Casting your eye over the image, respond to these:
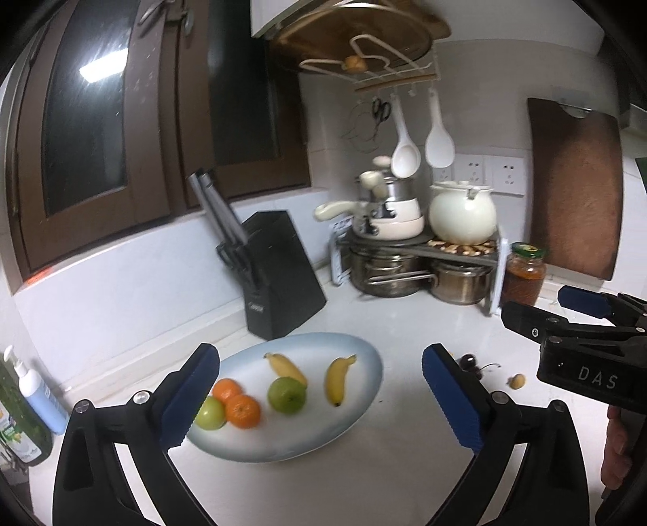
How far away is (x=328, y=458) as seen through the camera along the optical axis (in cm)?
23.1

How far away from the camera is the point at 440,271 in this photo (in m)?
0.494

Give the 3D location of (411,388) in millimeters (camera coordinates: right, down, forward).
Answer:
(132, 163, 315)

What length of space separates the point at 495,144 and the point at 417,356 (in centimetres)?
51.7

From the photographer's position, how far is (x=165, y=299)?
15.44 inches

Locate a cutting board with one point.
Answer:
(574,190)

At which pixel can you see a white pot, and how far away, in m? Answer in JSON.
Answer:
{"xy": [463, 219], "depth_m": 0.428}

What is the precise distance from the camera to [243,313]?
50.6cm

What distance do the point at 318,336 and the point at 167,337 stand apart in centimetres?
29.1

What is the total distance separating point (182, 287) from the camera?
1.358ft

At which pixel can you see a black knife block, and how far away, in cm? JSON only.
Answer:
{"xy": [283, 283], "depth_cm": 44.3}

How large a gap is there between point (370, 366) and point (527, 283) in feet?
1.154

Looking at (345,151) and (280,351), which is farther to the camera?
(345,151)

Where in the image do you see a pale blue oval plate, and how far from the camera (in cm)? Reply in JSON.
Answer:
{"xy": [364, 389], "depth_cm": 31.8}

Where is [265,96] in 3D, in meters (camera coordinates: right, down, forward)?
(-0.142, -0.462, 0.510)

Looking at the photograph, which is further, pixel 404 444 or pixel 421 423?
pixel 421 423

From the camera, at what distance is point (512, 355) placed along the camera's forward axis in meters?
0.318

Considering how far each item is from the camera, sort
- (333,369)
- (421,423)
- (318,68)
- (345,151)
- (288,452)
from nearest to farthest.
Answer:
(288,452) < (421,423) < (333,369) < (318,68) < (345,151)

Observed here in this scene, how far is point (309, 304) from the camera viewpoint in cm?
51.3

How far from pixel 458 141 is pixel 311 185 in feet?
1.397

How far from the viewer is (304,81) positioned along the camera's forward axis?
546mm
